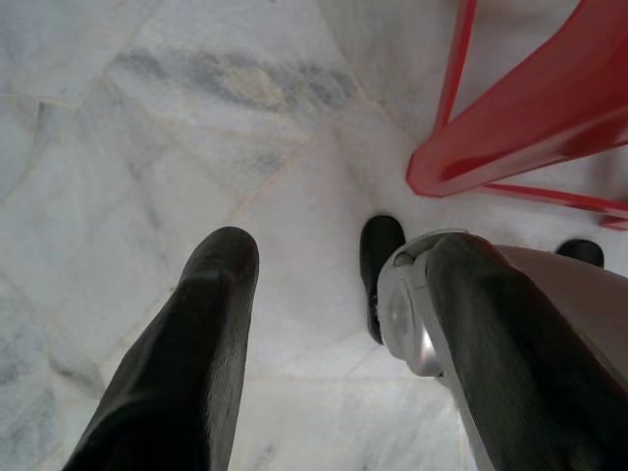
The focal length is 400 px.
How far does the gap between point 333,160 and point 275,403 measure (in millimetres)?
417

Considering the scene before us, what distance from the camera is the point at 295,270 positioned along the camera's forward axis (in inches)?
25.64

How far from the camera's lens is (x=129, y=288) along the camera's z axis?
2.245 ft

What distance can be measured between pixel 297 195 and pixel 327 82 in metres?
0.18

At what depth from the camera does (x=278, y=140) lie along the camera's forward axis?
2.074 ft

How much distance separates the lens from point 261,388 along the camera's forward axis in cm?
67.5

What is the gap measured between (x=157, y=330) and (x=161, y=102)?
2.181 ft

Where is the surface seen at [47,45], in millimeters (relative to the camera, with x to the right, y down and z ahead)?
(-446, -318, 642)

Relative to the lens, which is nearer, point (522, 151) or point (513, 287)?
point (513, 287)

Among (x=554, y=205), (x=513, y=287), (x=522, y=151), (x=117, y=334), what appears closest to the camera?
(x=513, y=287)

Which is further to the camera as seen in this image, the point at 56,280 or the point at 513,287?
the point at 56,280

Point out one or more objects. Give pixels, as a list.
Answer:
- stool leg (511,129)

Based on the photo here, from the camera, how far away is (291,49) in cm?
61.5

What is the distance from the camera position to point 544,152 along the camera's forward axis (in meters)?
0.29

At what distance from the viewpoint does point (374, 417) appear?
0.66m

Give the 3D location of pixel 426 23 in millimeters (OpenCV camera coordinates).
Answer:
(161, -328, 598)

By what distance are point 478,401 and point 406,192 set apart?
56.6 centimetres

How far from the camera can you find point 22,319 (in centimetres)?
70.9
